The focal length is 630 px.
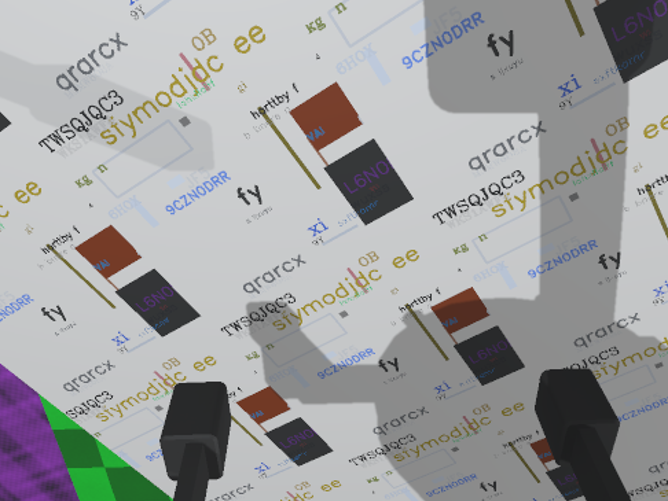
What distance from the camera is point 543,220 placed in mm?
154

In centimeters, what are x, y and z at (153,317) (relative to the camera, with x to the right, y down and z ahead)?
(-4.9, 1.8, 17.1)

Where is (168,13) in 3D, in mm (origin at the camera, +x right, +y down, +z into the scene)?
(-34, -49, 127)

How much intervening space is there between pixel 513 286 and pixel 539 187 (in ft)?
0.097

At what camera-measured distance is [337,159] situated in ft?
0.476

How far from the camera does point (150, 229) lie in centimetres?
15.5

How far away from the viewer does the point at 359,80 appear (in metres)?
0.135

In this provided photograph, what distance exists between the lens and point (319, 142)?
0.468 feet

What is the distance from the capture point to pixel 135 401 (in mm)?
188

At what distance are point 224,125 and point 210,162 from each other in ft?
0.033

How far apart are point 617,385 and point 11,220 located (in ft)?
0.566

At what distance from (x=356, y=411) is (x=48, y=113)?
0.387 ft

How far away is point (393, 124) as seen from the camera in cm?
14.0

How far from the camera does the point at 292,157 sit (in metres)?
0.145

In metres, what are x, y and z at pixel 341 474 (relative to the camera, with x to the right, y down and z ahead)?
(0.003, 0.074, 0.207)

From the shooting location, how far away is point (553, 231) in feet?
0.512
